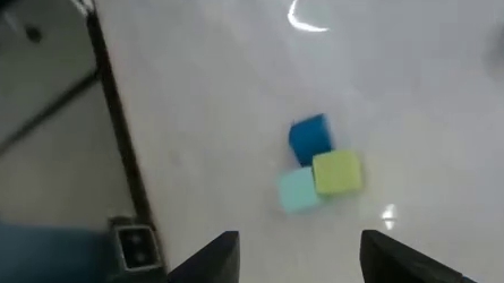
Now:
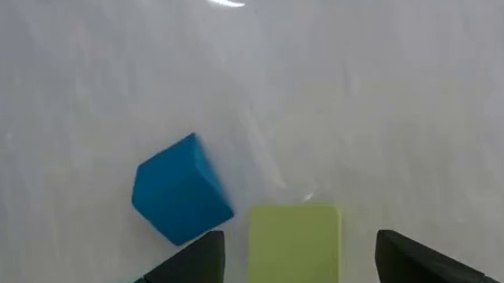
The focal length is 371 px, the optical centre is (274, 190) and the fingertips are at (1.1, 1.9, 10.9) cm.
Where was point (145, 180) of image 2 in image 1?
[295, 134]
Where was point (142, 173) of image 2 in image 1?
[292, 132]
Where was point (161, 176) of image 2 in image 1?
[303, 132]
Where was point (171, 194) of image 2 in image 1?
[309, 140]
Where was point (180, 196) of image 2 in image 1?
[313, 141]
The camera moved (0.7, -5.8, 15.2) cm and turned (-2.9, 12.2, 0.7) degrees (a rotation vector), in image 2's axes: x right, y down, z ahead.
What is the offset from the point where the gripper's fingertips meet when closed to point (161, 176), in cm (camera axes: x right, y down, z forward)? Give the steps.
Same point in image 1: (303, 132)
Lens distortion: small
Corrected for the turn = (303, 132) rotated by (2.9, -12.2, -0.7) degrees = (223, 112)
Shift in y = 112 - 176 = -64 px
Pixels from centre = 112 - 190 = -78 px
Depth = (focal length · move down - pixels from centre · move ahead) / shift = (371 · (-5.8) - (-78) · 15.2) / (-64) = (-2151.8 - (-1185.6)) / (-64) = -966.2 / (-64) = 15.1 cm
Right of the camera = (x - centre x) · depth / focal length = (161 - 274) · 15.1 / 371 = -4.6 cm
Down from the camera = (y - centre y) · depth / focal length = (176 - 190) · 15.1 / 371 = -0.6 cm
From the fingertips = (right, down, depth) - fingertips = (-4.6, -0.6, 15.1) - (1.1, 1.9, 10.9) = (-5.7, -2.5, 4.2) cm
Is that point where the fingertips would close? no
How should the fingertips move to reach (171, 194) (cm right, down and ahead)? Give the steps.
Same point in image 1: (309, 140)
Lens distortion: small
Corrected for the turn = (309, 140) rotated by (2.9, -12.2, -0.7) degrees = (229, 121)
Shift in y = 121 - 194 = -73 px
Pixels from centre = 121 - 190 = -69 px
Depth = (focal length · move down - pixels from centre · move ahead) / shift = (371 · (-5.8) - (-69) · 15.2) / (-73) = (-2151.8 - (-1048.8)) / (-73) = -1103 / (-73) = 15.1 cm
Right of the camera = (x - centre x) · depth / focal length = (171 - 274) · 15.1 / 371 = -4.2 cm
Down from the camera = (y - centre y) · depth / focal length = (194 - 190) · 15.1 / 371 = 0.2 cm
From the fingertips = (right, down, depth) - fingertips = (-4.2, 0.2, 15.1) - (1.1, 1.9, 10.9) = (-5.3, -1.7, 4.2) cm
Is that point where the fingertips would close? no
